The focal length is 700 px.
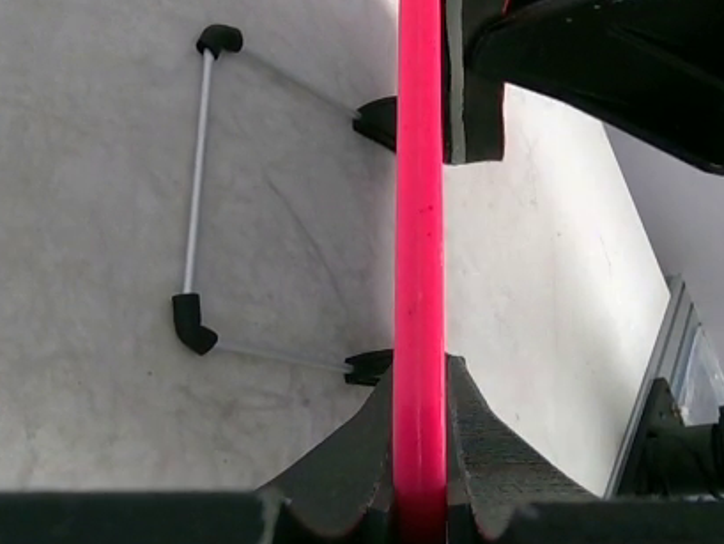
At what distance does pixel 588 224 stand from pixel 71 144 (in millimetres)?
501

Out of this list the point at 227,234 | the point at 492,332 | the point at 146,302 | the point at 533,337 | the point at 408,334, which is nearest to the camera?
the point at 408,334

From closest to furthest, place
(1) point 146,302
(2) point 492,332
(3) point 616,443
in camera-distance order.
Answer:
(1) point 146,302
(2) point 492,332
(3) point 616,443

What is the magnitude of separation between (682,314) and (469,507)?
0.811m

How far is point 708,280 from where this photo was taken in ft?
2.672

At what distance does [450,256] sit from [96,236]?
237mm

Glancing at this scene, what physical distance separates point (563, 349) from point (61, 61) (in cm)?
40.7

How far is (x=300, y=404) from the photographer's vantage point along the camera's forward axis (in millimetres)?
323

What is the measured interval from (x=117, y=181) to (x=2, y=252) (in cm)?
5.5

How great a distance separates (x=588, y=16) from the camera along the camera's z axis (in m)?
0.173

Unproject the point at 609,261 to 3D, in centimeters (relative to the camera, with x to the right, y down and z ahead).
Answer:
(24.7, -1.1, 67.2)

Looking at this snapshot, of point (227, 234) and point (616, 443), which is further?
point (616, 443)

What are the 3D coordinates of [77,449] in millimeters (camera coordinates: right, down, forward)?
(-96, 60, 244)

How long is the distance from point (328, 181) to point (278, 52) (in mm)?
72

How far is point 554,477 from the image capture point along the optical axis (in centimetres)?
8.1

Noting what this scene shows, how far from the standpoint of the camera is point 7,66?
10.36 inches

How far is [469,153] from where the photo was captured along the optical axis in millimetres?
201

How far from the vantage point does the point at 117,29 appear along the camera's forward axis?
302 millimetres

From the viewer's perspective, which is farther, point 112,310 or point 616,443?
point 616,443

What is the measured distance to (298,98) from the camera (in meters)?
0.377

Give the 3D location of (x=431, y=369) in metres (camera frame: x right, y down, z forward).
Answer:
(0.009, 0.013, 0.091)

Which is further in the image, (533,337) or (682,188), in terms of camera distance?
(682,188)

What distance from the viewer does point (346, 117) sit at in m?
0.404
